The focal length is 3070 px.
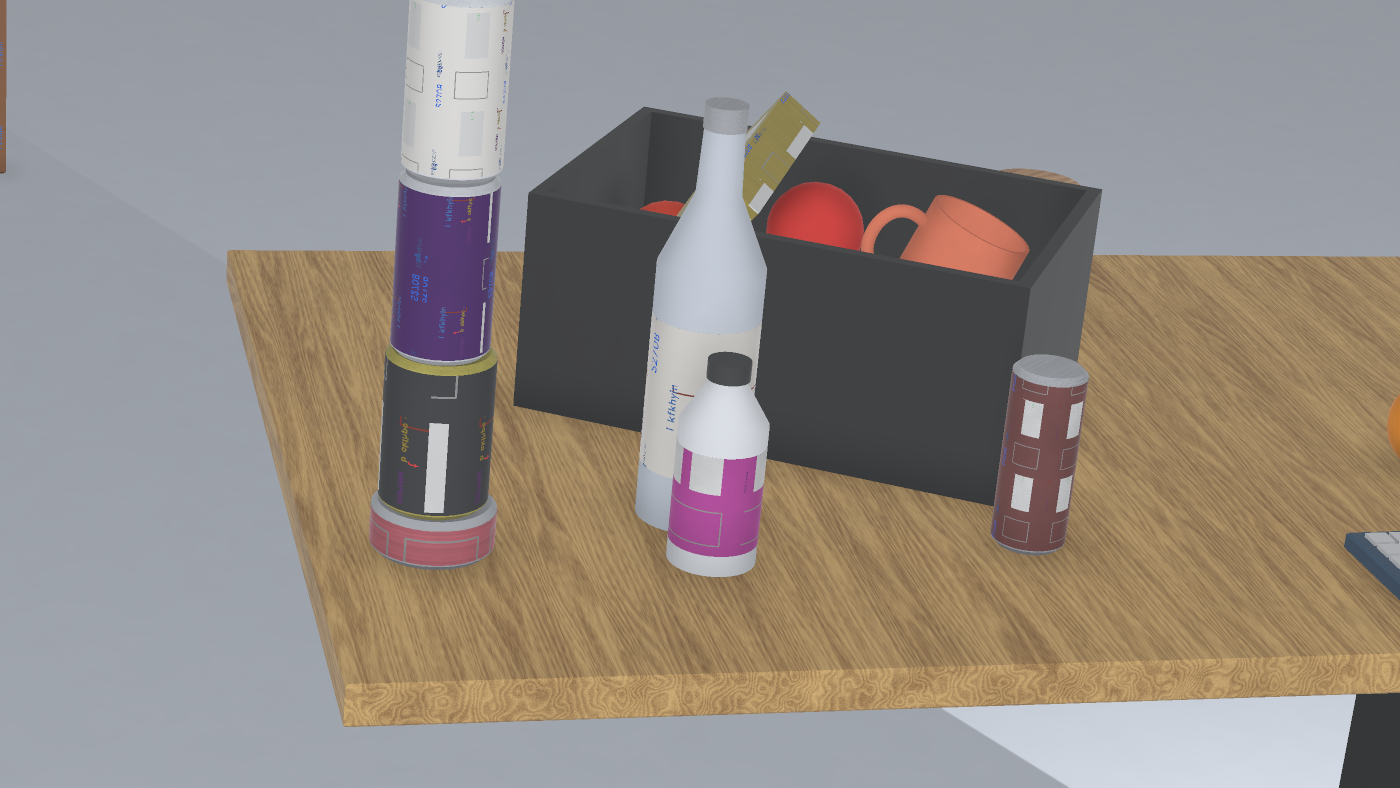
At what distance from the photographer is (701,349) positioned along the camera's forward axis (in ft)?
6.844

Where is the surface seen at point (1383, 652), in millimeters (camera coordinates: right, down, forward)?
(458, 173, 2060)

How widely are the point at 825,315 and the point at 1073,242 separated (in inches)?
8.57

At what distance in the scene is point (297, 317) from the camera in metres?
2.459

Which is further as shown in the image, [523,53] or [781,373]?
[523,53]

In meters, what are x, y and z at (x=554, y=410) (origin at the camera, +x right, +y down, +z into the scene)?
(-0.110, 0.012, 2.318)

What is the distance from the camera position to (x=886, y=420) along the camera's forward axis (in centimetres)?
223.5

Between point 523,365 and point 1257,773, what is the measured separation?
1.489m

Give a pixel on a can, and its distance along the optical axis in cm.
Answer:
[444,270], 196.9 cm

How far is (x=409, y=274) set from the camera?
197.8 centimetres

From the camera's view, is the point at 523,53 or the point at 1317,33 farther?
the point at 1317,33

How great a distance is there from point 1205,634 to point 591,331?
20.45 inches

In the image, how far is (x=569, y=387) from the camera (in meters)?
2.307

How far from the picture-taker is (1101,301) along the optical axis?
2.667 metres

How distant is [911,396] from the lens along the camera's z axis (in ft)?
7.290

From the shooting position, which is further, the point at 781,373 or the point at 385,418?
the point at 781,373

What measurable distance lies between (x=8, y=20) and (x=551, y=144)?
3.867 feet

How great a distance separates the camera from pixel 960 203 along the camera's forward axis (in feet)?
7.802
